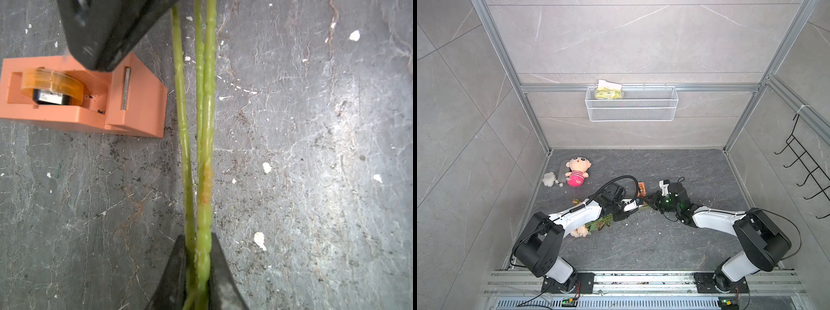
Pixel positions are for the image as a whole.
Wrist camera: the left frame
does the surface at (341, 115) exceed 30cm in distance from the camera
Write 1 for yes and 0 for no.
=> 0
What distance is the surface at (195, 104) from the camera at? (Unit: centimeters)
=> 15.2cm from the camera.
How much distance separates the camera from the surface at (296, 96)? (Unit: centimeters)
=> The depth is 13.8cm.
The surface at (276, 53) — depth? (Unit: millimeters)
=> Its depth is about 142mm.
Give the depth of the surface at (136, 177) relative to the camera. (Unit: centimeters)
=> 15.9cm, roughly.
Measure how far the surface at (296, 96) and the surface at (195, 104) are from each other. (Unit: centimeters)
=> I'd say 8.1cm.
